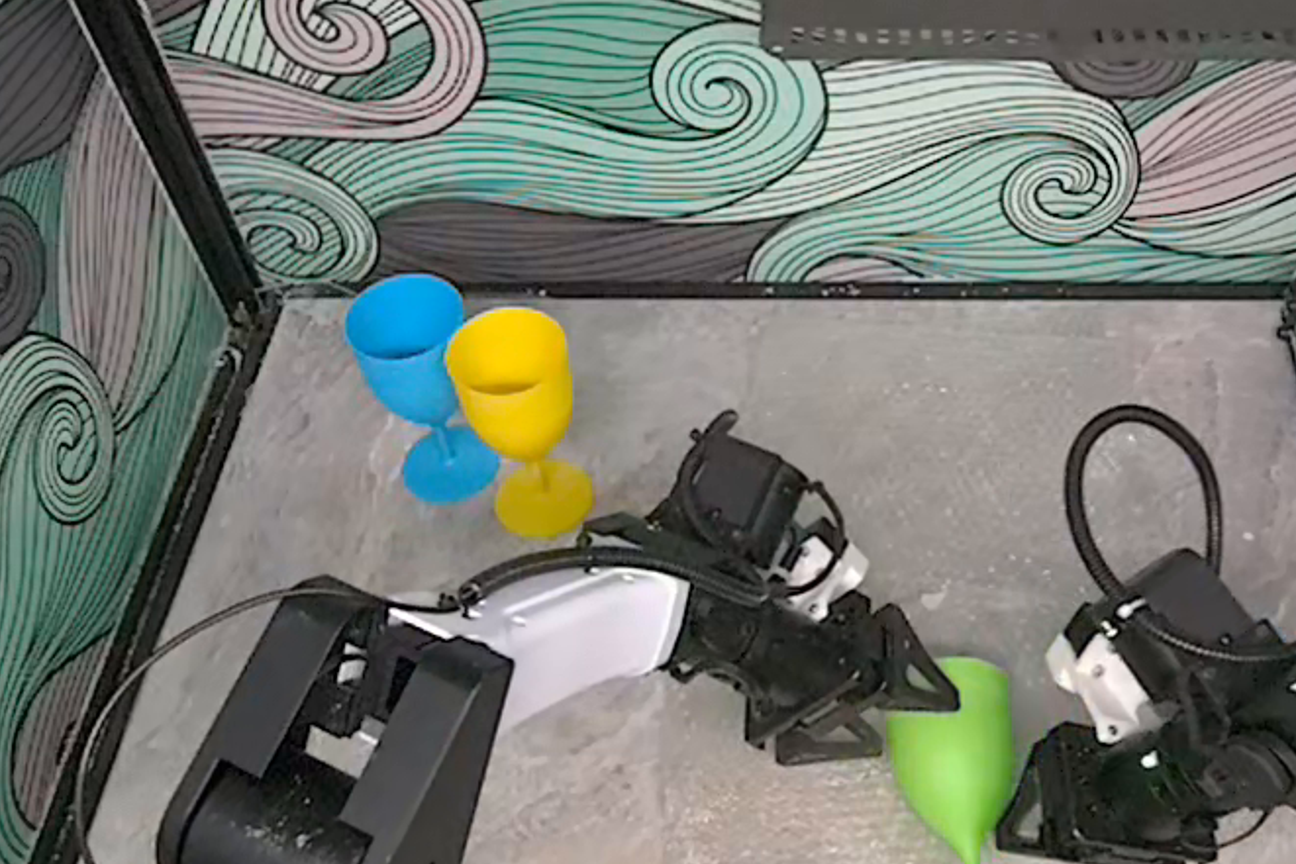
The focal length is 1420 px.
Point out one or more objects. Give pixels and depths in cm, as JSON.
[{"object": "yellow plastic wine glass", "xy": [510, 365], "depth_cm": 102.0}, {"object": "blue plastic wine glass", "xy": [404, 328], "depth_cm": 99.2}]
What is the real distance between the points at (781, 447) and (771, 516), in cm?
30.3
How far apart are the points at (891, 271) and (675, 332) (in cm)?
20.0
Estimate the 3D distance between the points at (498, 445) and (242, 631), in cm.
22.9
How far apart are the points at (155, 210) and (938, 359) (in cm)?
64.5
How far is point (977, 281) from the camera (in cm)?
127.1
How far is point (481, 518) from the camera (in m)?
1.09
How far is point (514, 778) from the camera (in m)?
0.95
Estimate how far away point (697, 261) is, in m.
1.25
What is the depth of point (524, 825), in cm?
92.8
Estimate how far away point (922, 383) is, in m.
1.17
